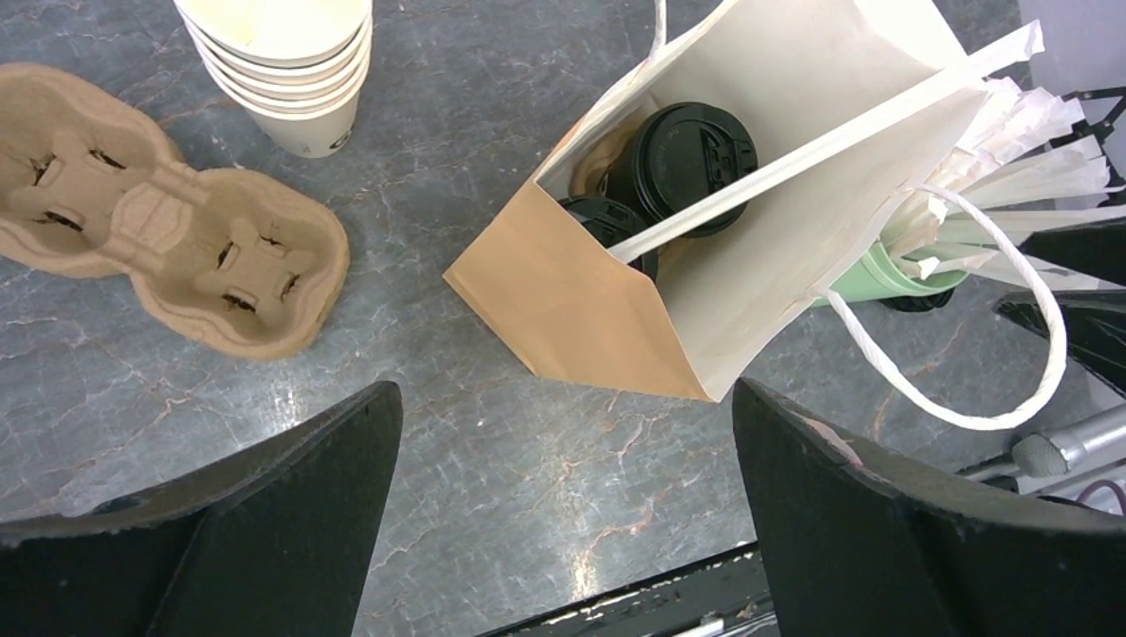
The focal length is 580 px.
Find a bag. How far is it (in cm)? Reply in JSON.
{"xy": [846, 76], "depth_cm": 31.0}
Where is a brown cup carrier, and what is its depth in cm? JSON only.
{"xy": [229, 246], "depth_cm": 37.6}
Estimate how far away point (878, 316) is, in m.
0.589
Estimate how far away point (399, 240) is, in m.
0.442
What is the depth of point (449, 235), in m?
0.455
